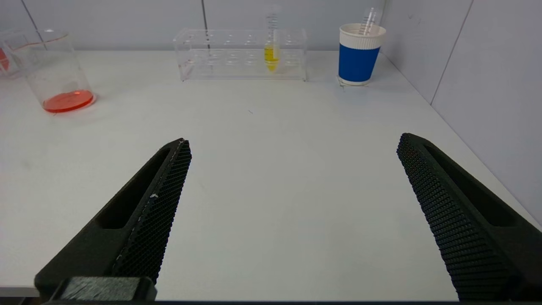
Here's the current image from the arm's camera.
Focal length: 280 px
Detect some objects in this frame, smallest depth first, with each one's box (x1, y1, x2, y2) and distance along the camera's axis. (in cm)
- clear plastic cup: [4, 29, 96, 113]; 38.0 cm
- blue paper cup: [338, 23, 386, 86]; 45.8 cm
- clear plastic tube: [264, 4, 280, 72]; 49.3 cm
- clear plastic tube: [359, 7, 382, 36]; 63.6 cm

